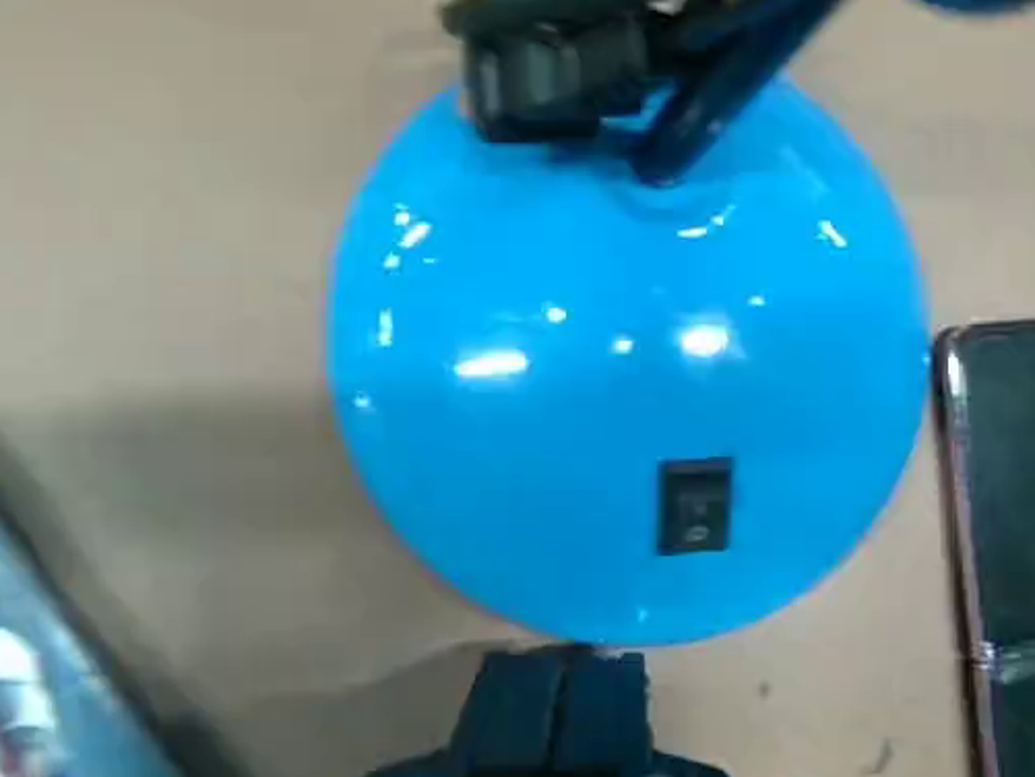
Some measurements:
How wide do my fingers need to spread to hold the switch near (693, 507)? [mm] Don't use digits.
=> fourteen millimetres
